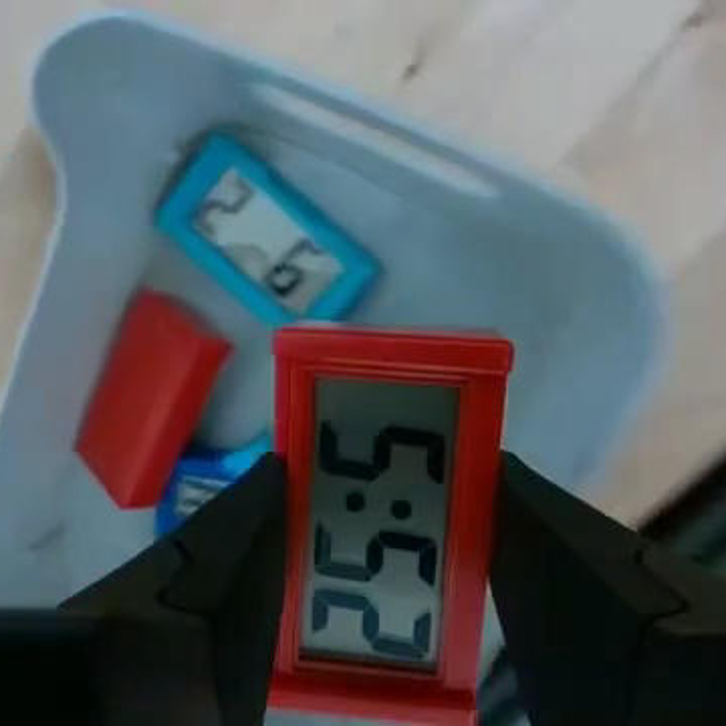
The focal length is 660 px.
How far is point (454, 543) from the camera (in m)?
0.097
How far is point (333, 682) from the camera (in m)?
0.102
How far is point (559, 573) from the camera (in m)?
0.074
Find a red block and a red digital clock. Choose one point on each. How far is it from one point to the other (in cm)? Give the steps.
Red block: pixel (168, 353), depth ≈ 20.4 cm
Red digital clock: pixel (388, 394), depth ≈ 9.6 cm
Difference across the image ≈ 5.8 cm
Depth difference = 20.4 - 9.6 = 10.8 cm
Straight-line distance = √(difference across the image² + depth difference²) = √(5.8² + 10.8²) = 12.3 cm
